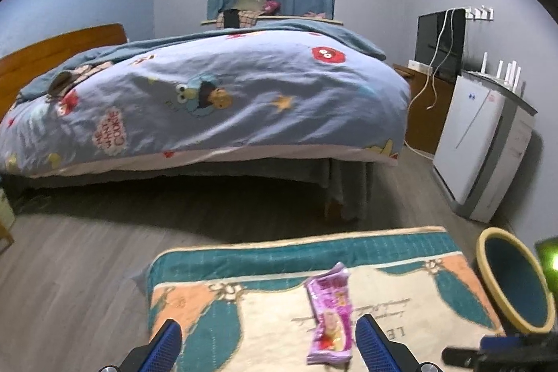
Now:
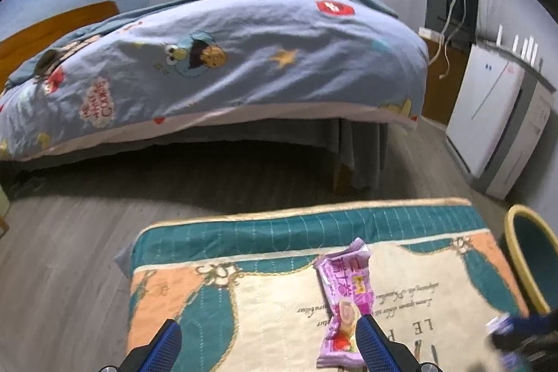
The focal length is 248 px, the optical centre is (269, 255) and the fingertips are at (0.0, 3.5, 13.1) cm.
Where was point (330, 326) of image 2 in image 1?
[317, 330]
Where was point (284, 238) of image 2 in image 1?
[281, 263]
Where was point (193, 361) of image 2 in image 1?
[206, 359]
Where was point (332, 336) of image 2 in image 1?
[318, 338]
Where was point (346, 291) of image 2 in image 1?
[330, 304]
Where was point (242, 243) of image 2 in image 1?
[246, 266]
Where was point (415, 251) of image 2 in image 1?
[390, 273]
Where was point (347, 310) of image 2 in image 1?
[331, 319]
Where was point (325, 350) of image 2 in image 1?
[313, 349]
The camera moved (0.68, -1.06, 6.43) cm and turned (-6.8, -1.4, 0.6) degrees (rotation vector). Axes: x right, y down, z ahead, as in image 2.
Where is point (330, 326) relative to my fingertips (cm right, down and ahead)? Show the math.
In image 1: (317, 330)
Lens distortion: small
With the camera's turn undone = (317, 330) rotated by (6.8, 1.4, -0.6) degrees = (323, 299)
Shift in y = 299 - 326 = -27 px
Pixels from centre = 299 - 255 = 44 px
Depth = (focal length · move down - pixels from centre · move ahead) / shift = (248 · (-1.06) - 44 · 6.43) / (-27) = (-262.88 - 282.92) / (-27) = -545.8 / (-27) = 20.2 cm
Right of the camera ≈ 5.2 cm
Down from the camera ≈ 6.1 cm
From the fingertips = (right, down, depth) - fingertips = (5.2, 6.1, 20.2) - (0.0, 3.5, 13.1) = (5.2, 2.6, 7.1) cm
Between the fingers? no
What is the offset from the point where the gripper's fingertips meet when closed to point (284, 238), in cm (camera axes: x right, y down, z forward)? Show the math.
In image 1: (281, 263)
Lens distortion: small
With the camera's turn undone = (281, 263) rotated by (6.8, 1.4, -0.6) degrees = (287, 233)
Shift in y = 233 - 238 = -5 px, too small to triangulate
Depth ≈ 27.2 cm
Right of the camera = (x - centre x) · depth / focal length = (284 - 269) · 27.2 / 248 = 1.6 cm
Down from the camera = (y - centre y) · depth / focal length = (238 - 255) · 27.2 / 248 = -1.9 cm
From the fingertips = (right, down, depth) - fingertips = (1.6, -1.9, 27.2) - (0.0, 3.5, 13.1) = (1.6, -5.4, 14.1) cm
Between the fingers? no
